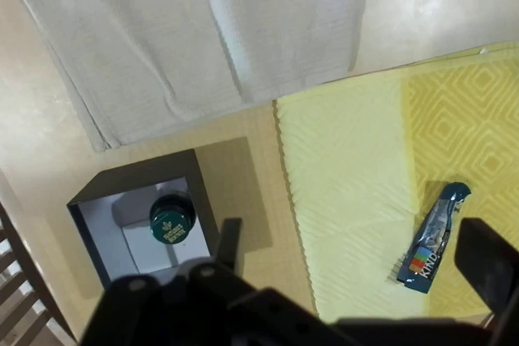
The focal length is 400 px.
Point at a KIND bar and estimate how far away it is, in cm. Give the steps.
Location: (430, 244)
Edge pixels: (409, 288), (454, 182)
Size in the image = sqrt((454 - 409)^2 + (288 - 182)^2) = 115 px
True size: about 15.9 cm
Depth = focal length * true size / size in the image = 400 * 15.9 / 115 = 55.3 cm
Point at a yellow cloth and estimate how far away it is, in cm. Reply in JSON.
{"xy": [351, 189], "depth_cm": 53.0}
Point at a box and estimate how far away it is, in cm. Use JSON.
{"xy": [146, 170], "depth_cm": 44.9}
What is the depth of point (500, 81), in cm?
50.8
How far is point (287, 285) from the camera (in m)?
0.581
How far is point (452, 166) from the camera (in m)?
0.536
